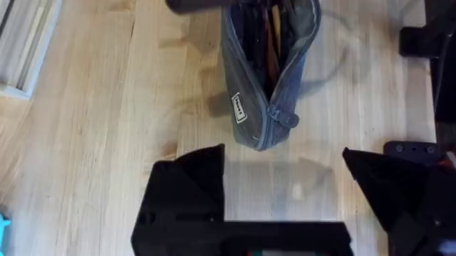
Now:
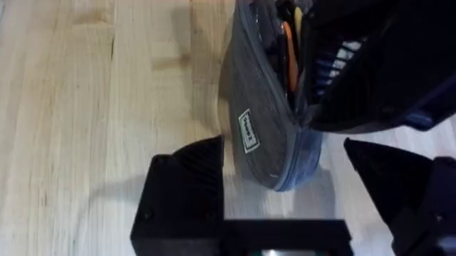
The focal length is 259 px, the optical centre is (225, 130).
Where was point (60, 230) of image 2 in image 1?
[88, 151]
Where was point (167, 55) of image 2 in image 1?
[170, 36]
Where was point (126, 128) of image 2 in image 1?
[135, 88]
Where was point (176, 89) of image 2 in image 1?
[173, 62]
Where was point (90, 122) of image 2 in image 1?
[112, 82]
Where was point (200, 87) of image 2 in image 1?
[191, 62]
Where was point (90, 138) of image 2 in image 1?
[111, 93]
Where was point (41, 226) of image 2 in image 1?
[77, 147]
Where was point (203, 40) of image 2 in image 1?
[199, 25]
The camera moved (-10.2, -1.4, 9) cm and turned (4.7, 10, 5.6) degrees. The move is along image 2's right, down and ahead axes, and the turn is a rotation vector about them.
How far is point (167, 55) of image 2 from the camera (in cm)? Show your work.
In image 1: (170, 36)
Lens distortion: small
Without the rotation = (170, 36) rotated by (-4.7, -10, -5.6) degrees = (114, 63)
Shift in x = 114 - 167 = -53 px
Pixels from centre = 114 - 225 = -111 px
Depth = (focal length · move right - pixels from centre · move ahead) / shift = (259 · (-10.2) - (-111) · 9) / (-53) = (-2641.8 - (-999)) / (-53) = -1642.8 / (-53) = 31.0 cm
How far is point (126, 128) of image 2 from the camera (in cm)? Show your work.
In image 1: (135, 88)
Lens distortion: small
Without the rotation = (135, 88) rotated by (-4.7, -10, -5.6) degrees = (79, 119)
Shift in x = 79 - 126 = -47 px
Pixels from centre = 79 - 225 = -146 px
Depth = (focal length · move right - pixels from centre · move ahead) / shift = (259 · (-10.2) - (-146) · 9) / (-47) = (-2641.8 - (-1314)) / (-47) = -1327.8 / (-47) = 28.3 cm
